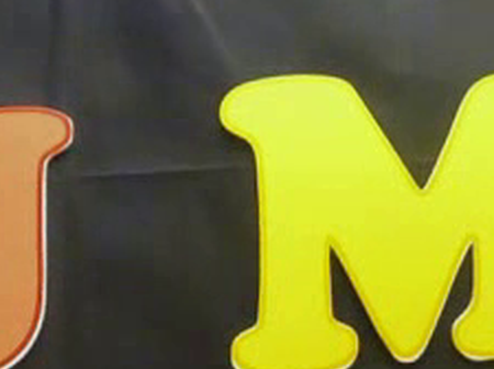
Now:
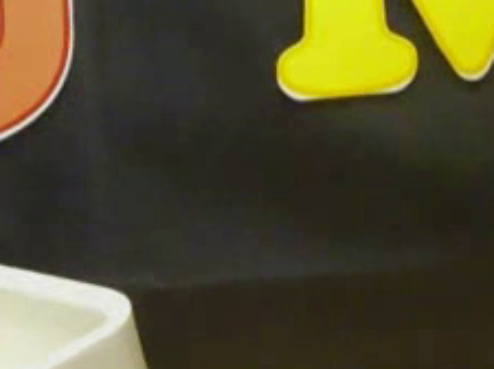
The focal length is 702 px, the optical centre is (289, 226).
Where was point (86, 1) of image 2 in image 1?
[60, 265]
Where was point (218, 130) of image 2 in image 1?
out of view
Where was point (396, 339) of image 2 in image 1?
out of view
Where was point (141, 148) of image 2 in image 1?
out of view
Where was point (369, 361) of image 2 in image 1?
out of view
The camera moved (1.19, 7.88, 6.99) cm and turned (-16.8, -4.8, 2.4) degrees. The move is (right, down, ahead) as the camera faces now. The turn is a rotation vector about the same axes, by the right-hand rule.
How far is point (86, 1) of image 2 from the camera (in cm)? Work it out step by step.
Same point in image 1: (60, 265)
Lens distortion: too large to triangulate
Depth ≈ 54.4 cm
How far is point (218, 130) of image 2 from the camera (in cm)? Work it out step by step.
Same point in image 1: out of view, so can't triangulate
Depth ≈ 57.1 cm
